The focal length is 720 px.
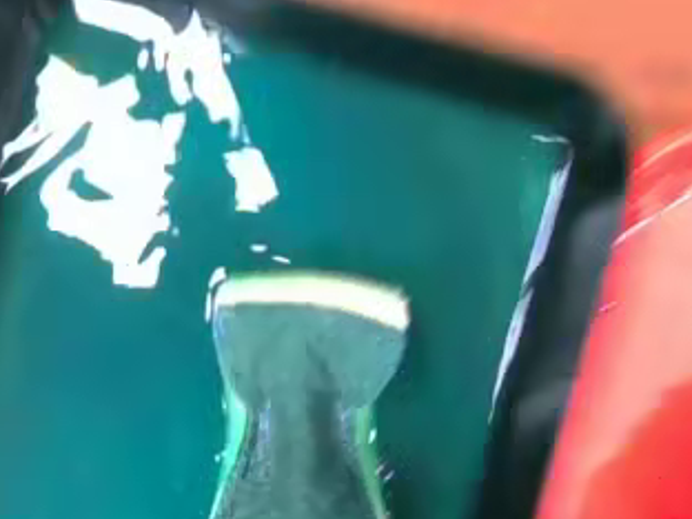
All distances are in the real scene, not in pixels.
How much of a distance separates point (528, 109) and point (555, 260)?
47 mm

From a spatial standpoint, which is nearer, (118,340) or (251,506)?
(251,506)

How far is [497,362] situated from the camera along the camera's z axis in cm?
22.8

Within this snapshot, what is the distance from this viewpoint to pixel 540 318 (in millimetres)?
223

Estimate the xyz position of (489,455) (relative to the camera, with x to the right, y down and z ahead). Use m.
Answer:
(0.045, 0.062, 0.229)

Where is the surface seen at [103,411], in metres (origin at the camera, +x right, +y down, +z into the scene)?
(-0.076, 0.047, 0.225)

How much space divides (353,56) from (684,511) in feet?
0.585

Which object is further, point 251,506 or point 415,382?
point 415,382

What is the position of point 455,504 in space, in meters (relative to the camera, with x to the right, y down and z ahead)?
(0.035, 0.077, 0.229)

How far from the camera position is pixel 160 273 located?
22.4 cm

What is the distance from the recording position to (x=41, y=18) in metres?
0.216

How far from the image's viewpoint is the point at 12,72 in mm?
215

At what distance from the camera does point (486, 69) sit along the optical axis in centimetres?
20.0

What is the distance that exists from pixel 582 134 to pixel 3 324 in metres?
0.185

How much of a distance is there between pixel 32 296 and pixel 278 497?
98 mm

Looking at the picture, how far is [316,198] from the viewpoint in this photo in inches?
8.81

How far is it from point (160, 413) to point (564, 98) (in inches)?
6.02

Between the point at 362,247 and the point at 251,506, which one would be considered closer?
the point at 251,506

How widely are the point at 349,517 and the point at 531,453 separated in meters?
0.058

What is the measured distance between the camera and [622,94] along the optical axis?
0.752 ft

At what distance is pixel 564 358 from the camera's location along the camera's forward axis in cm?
21.3
